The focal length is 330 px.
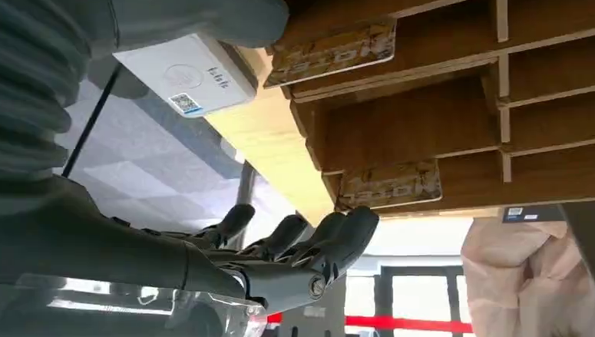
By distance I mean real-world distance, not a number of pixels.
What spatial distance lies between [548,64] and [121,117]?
77.04 inches

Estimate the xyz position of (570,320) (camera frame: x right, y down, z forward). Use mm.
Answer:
(518, 289, 628)

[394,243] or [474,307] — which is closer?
[474,307]

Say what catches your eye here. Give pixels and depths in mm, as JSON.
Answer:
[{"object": "small white sensor box", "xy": [187, 74], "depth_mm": 274}]

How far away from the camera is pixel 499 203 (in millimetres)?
179

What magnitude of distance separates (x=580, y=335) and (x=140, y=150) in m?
2.115

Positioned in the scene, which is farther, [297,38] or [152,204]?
[152,204]

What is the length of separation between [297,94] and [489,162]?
0.386ft

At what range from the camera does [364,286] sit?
335.1 centimetres

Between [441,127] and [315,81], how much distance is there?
0.249ft

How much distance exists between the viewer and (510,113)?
0.572 feet

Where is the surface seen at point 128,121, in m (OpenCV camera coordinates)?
(-0.925, -0.256, 1.799)

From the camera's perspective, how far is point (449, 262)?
3.147m

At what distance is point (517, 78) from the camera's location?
15.5cm

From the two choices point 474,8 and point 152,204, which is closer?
point 474,8

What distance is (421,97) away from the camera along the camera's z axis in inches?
8.05

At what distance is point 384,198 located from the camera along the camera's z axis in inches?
6.63

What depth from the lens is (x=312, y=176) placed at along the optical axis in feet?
1.547
